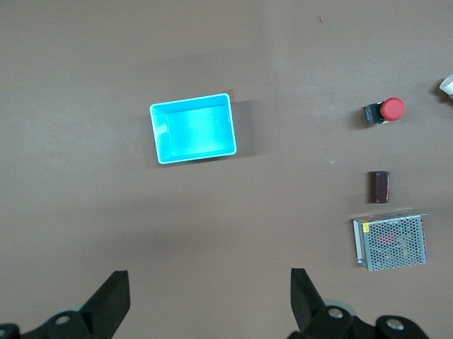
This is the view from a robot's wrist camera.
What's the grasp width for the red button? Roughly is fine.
39mm
